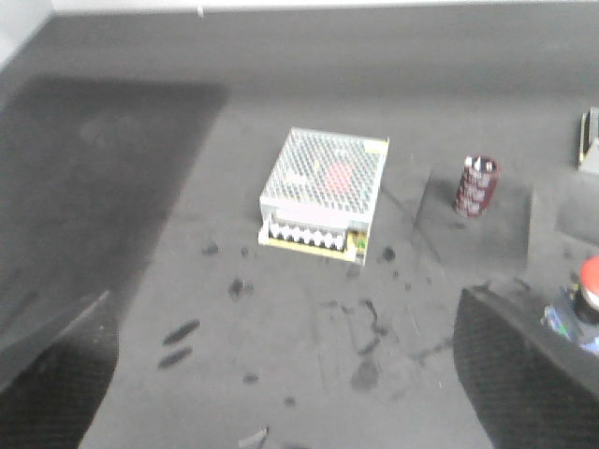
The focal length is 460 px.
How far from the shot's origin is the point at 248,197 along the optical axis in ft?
1.497

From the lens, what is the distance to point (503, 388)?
0.099 metres

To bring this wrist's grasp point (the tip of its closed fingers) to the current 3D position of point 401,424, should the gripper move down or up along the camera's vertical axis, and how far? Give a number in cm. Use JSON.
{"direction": "down", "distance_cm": 11.0}

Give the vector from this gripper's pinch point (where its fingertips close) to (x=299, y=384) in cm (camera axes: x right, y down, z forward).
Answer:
(1.0, 9.3, 20.2)

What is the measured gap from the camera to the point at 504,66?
24.01 inches

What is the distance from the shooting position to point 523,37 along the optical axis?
663mm

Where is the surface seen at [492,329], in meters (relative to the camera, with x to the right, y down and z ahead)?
(0.046, 0.027, 0.103)

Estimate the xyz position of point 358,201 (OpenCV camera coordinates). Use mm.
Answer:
(62, -5, 392)

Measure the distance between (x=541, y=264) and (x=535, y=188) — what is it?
95 mm

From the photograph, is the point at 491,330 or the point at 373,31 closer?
the point at 491,330

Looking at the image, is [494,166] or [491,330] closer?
[491,330]

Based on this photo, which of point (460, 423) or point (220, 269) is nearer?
point (460, 423)

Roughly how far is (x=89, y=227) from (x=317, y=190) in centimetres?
21.7

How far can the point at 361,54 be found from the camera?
651mm

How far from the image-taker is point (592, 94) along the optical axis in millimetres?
555

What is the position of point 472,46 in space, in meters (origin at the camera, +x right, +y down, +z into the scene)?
(0.262, -0.226, 0.652)

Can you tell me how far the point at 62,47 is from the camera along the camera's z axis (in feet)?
2.318

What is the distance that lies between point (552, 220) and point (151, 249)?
0.362 m

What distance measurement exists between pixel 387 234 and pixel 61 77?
19.71 inches

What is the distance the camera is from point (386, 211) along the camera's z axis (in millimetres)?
436

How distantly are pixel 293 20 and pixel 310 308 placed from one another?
1.748ft

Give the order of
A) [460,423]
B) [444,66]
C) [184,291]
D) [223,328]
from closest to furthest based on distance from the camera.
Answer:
[460,423] < [223,328] < [184,291] < [444,66]

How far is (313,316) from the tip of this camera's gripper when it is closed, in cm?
24.6

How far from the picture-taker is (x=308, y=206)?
1.276ft

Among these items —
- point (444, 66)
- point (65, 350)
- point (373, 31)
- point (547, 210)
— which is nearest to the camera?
point (65, 350)

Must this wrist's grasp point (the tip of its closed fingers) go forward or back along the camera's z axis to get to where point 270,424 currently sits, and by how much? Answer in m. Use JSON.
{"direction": "forward", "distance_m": 0.185}

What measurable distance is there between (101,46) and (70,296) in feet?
1.507
